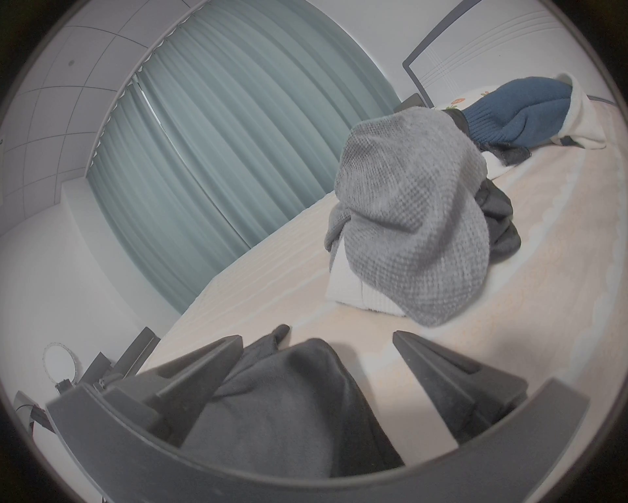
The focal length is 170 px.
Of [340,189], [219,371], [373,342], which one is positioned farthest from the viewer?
[340,189]

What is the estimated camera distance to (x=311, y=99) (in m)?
0.96

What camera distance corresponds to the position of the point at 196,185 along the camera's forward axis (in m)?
1.22

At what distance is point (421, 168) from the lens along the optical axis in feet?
0.28

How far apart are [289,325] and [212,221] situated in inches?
58.88

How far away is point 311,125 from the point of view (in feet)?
3.43

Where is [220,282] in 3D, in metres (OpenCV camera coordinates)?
(-0.480, 0.159, 0.803)

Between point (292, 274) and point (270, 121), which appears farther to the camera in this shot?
point (270, 121)

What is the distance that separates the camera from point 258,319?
23.9 centimetres

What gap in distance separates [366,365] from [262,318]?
0.18 m

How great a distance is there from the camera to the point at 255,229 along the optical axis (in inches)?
54.21

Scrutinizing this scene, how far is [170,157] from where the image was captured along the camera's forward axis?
3.621 ft

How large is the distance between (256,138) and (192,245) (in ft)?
3.80

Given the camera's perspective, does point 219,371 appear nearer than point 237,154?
Yes

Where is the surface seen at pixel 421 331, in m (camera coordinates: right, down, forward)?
(0.070, 0.051, 0.091)

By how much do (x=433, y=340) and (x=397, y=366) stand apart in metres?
0.03

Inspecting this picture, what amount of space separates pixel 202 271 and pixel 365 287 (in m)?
1.89

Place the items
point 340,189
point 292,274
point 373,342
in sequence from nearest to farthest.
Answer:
point 373,342, point 340,189, point 292,274

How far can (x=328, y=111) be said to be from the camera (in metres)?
1.00

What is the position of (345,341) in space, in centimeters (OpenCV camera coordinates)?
(2.6, 7.1, 12.3)

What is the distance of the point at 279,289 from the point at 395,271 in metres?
0.23

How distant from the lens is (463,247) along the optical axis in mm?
67

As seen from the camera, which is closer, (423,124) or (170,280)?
(423,124)
